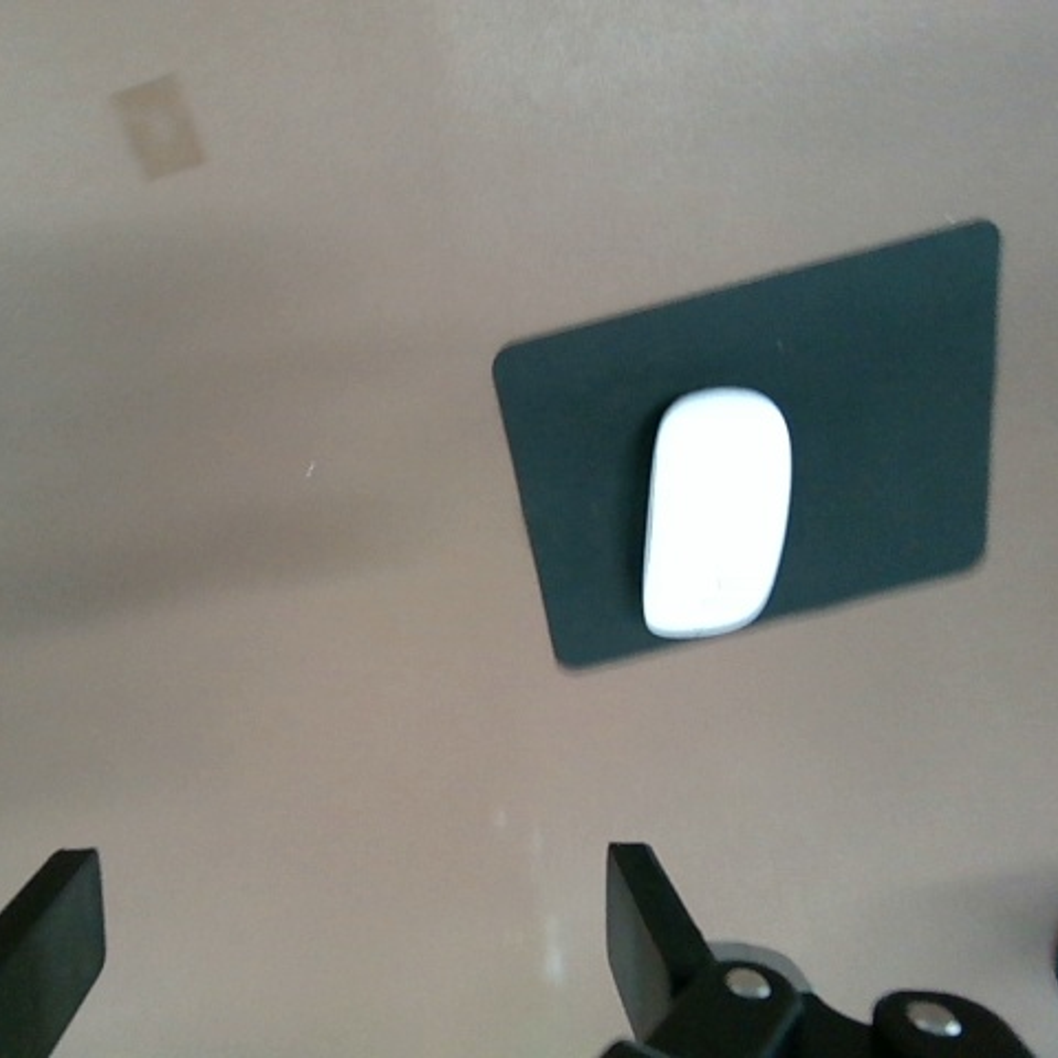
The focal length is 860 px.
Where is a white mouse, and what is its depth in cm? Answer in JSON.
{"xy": [721, 472], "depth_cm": 34.6}
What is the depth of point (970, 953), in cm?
52.2
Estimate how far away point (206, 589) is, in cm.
37.5
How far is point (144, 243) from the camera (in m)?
0.314
